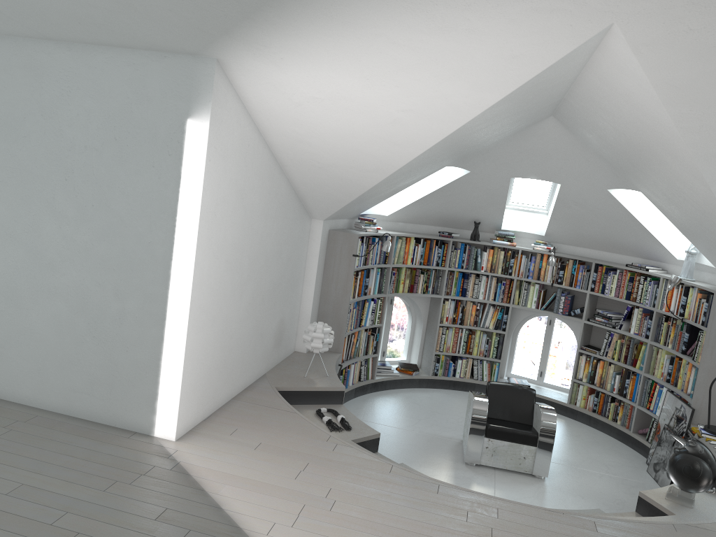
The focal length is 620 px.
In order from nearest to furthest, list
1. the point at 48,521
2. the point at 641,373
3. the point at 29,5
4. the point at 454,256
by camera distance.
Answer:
the point at 48,521 < the point at 29,5 < the point at 641,373 < the point at 454,256

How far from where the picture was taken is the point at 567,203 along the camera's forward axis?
24.5 feet

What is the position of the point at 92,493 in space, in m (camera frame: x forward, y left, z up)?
(3.52, 1.51, -1.39)

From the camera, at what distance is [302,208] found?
20.6 ft

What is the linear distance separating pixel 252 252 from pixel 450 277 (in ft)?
12.5

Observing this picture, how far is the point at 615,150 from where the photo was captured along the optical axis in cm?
546

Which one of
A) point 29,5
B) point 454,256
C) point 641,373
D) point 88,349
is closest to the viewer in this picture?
point 29,5

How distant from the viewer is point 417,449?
6372 millimetres

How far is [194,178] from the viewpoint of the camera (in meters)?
4.11

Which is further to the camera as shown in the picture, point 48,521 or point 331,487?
point 331,487

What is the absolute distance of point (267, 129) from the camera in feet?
15.9

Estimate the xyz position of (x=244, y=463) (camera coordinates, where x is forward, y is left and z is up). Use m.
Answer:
(4.13, 0.76, -1.42)

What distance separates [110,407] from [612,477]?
494cm

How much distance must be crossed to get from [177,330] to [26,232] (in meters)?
1.33

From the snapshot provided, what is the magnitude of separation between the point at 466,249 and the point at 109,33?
17.8 feet

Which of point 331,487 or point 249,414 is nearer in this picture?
point 331,487

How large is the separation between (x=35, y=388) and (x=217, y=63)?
2.69 m

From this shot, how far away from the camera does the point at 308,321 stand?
678 centimetres

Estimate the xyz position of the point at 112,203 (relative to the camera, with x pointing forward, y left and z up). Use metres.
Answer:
(4.26, 1.68, 0.32)

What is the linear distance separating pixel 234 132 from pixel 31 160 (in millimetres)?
1437

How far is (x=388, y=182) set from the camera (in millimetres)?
5726

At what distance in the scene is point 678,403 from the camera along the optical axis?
6459 mm

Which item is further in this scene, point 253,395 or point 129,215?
point 253,395
